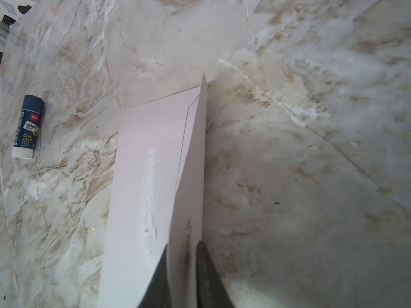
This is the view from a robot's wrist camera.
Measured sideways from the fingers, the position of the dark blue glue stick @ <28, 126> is 9.8 inches left.
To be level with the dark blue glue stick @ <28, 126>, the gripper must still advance 8.2 inches.
